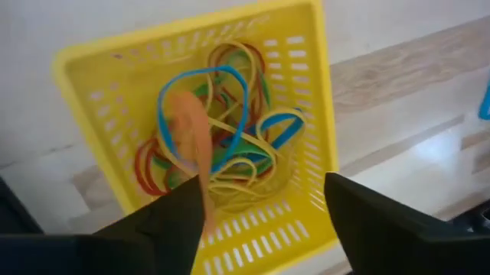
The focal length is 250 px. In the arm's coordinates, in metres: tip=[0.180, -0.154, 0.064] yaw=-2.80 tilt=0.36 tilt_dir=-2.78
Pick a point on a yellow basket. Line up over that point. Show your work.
Yellow basket: at (76, 62)
Going straight down, the gripper lands at: (236, 147)
Gap right in the image ≈ -0.069 m
Gap up in the image ≈ 0.052 m
Image right, in the arm's axes = (cos(yaw), sin(yaw)) = (cos(-2.80), sin(-2.80)) = (-0.942, -0.335)
Image up, in the arm's axes = (-sin(yaw), cos(yaw)) = (0.335, -0.942)
Move = gap right * image right + gap up * image up = -0.069 * (-0.942, -0.335) + 0.052 * (0.335, -0.942) = (0.082, -0.026) m
Goal = tip + move = (0.180, -0.154) + (0.082, -0.026) = (0.262, -0.180) m
Length of the move = sqrt(0.082^2 + (-0.026)^2) = 0.086 m
Already lined up (within 0.02 m)? 0.086 >= 0.02, so no
